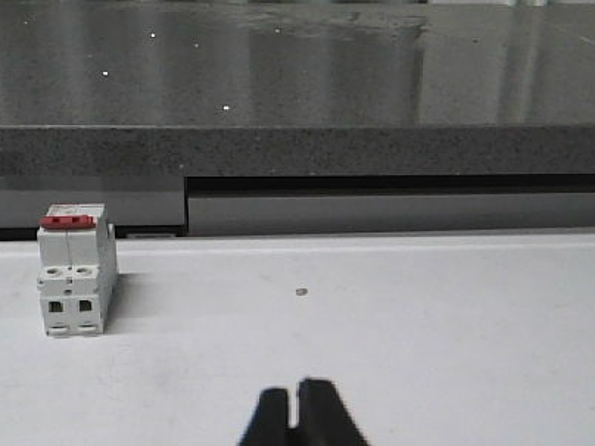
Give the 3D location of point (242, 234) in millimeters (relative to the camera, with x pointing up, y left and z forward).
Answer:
(-10, 45, 590)

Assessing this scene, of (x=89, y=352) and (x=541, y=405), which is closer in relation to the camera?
(x=541, y=405)

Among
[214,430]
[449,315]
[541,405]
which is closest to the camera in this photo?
[214,430]

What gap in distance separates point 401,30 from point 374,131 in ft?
1.30

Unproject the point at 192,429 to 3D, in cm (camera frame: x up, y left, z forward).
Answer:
(-11.0, 5.6, 38.3)

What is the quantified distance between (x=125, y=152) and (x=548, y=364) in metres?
0.33

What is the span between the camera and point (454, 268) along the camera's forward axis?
0.55m

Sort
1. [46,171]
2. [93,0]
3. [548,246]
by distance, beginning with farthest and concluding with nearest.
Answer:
[93,0] → [548,246] → [46,171]

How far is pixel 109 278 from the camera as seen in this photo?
487 millimetres

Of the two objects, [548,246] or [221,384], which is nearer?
[221,384]

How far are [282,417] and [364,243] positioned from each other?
490 mm

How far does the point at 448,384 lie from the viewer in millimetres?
424

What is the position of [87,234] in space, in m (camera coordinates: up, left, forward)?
(-0.007, 0.128, 0.443)

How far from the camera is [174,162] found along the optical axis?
541 millimetres

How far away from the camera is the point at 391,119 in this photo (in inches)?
22.06

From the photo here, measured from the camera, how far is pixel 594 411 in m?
0.41

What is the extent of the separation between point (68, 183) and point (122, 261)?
7.3 cm

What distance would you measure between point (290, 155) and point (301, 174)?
1.7cm

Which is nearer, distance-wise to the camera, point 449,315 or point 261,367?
point 261,367

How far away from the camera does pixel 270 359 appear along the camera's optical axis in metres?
0.44

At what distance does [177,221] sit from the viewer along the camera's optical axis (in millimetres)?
579

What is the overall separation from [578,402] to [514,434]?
0.05m

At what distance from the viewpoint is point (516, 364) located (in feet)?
1.46
